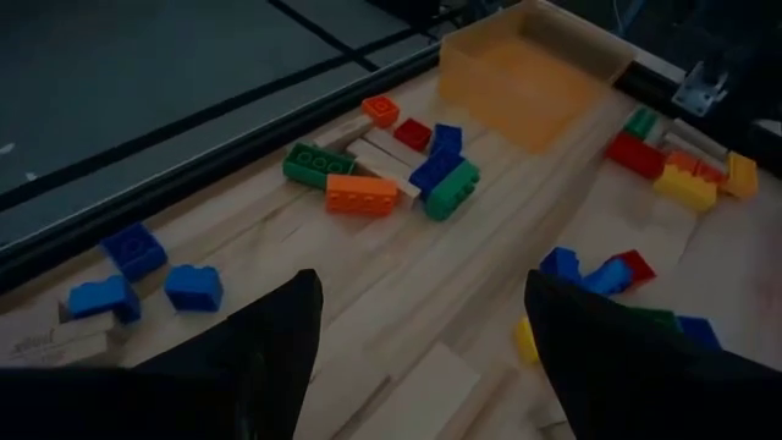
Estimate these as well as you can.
### Listing the small blue brick at (193,287) and the orange brick at (379,105) by position from left to right, someone accidentally reversed the order. Which ended up last, the small blue brick at (193,287) or the orange brick at (379,105)? Format: JSON
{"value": "the small blue brick"}

### To stop the small blue brick at (193,287) from being pushed sideways into the orange brick at (379,105), which side of the small blue brick at (193,287) should a stopper go on, right or left, as the camera sees it? Format: JSON
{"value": "right"}

